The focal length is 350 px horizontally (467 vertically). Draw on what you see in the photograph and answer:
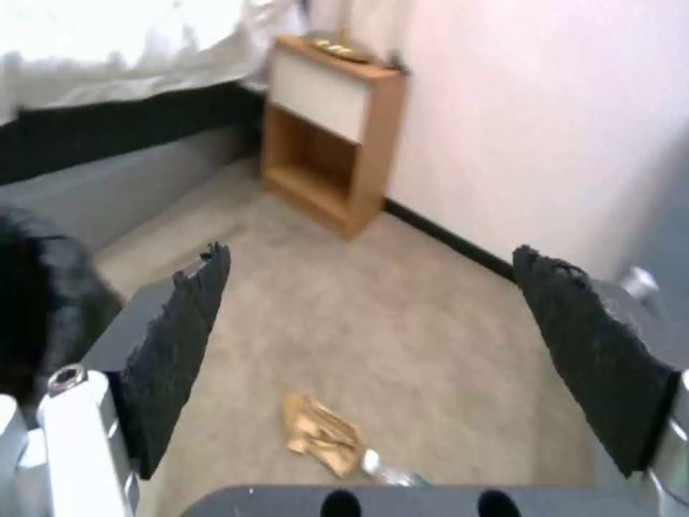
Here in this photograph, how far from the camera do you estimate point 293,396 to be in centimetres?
73.7

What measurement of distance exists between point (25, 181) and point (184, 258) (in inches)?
14.23

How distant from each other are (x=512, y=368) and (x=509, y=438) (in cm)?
21.0

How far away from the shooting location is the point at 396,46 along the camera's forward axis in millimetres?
1280

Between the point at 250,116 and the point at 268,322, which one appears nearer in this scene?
the point at 268,322

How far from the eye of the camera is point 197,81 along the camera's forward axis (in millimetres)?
997

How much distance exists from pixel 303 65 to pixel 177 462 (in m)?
0.92

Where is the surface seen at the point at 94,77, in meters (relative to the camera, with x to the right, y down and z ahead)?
(-0.552, -0.297, 0.755)

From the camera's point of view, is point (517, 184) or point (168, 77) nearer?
point (168, 77)

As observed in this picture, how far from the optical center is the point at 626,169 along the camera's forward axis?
41.69 inches

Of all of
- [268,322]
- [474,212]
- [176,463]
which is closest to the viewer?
[176,463]

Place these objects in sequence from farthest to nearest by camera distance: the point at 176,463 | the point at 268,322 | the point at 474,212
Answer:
the point at 474,212 > the point at 268,322 > the point at 176,463

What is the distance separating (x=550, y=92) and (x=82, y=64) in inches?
49.57

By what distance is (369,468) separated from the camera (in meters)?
0.66

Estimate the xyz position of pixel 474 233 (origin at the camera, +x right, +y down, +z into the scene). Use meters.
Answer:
(0.498, -0.073, 1.351)

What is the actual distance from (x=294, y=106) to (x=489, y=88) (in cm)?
66.4

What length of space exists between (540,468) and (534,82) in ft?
2.82

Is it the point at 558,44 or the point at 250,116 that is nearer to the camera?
the point at 558,44

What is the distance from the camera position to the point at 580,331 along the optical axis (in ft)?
0.30

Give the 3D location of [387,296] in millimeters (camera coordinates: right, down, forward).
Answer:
(133, 88, 1098)

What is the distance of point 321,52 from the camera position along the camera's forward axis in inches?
43.93

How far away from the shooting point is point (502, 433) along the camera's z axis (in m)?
0.83

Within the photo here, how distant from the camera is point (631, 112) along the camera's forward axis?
1.01 m
